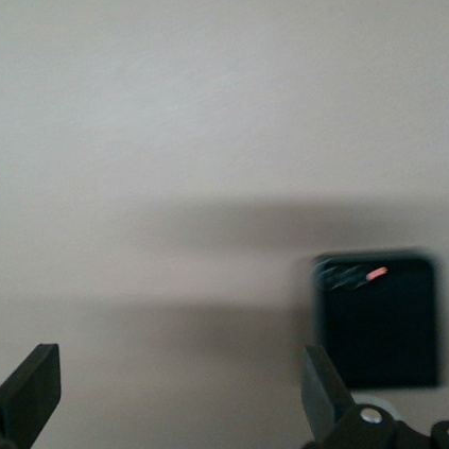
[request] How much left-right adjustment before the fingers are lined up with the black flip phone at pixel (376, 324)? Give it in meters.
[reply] 0.098 to the right
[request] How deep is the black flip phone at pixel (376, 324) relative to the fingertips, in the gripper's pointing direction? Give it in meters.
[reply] 0.050
